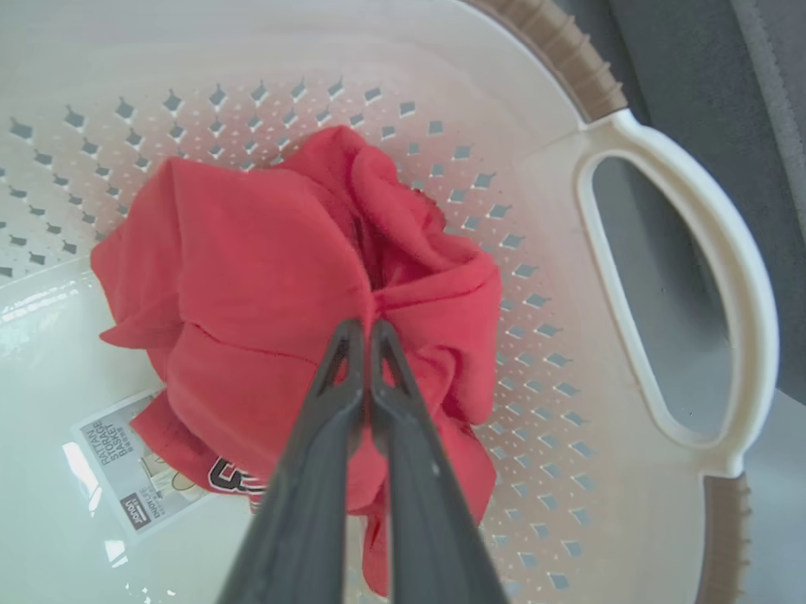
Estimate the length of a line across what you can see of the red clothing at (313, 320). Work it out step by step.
Actual span: about 14.1 cm
Opposite edges: (113, 315), (496, 326)
Apparent span = sqrt((496 - 113)^2 + (326 - 315)^2) = 383 px
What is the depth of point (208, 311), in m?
0.12
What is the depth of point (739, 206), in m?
0.25
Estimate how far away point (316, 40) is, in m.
0.11
